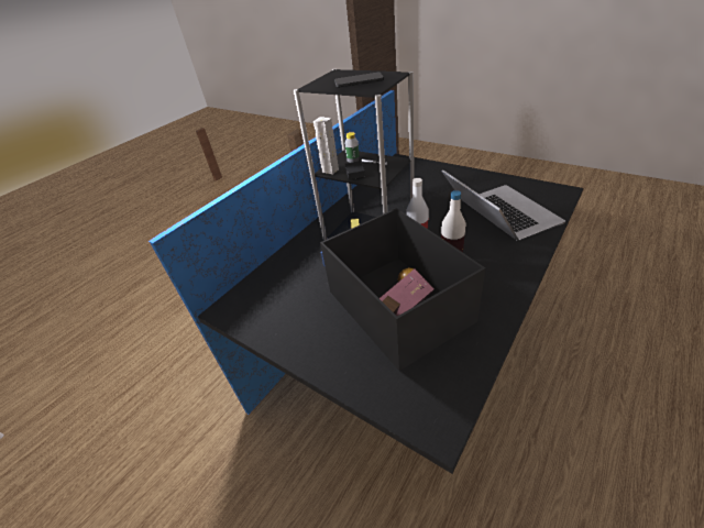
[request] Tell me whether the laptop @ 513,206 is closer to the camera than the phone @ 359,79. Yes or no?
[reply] No
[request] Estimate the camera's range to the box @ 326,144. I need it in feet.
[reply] 4.3
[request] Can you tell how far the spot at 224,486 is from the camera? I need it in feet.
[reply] 5.0
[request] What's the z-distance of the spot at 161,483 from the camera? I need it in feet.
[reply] 5.1
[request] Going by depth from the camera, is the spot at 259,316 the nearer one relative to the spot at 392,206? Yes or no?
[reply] Yes
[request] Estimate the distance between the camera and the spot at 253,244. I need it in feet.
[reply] 4.8
